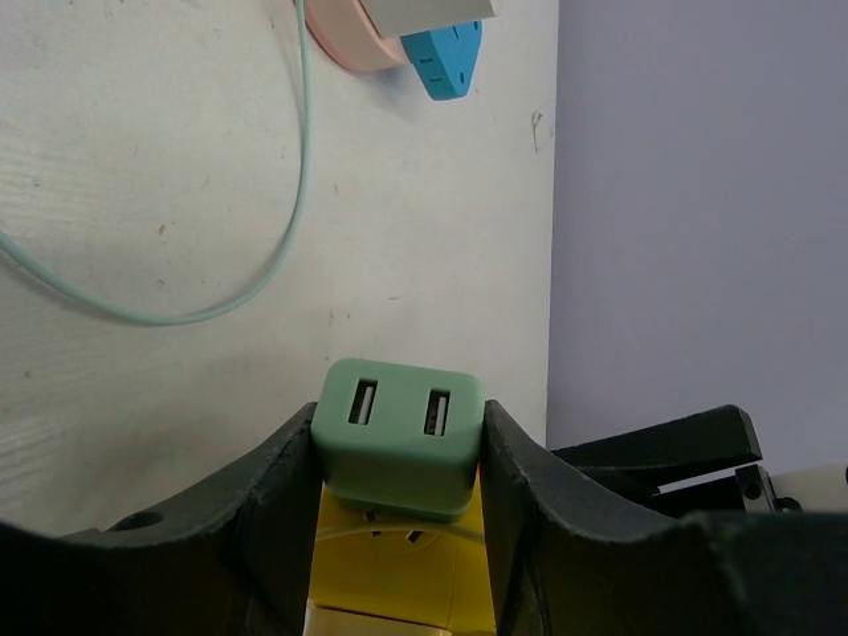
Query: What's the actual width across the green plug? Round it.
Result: Roughly 4 cm.
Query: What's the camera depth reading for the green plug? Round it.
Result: Roughly 12 cm.
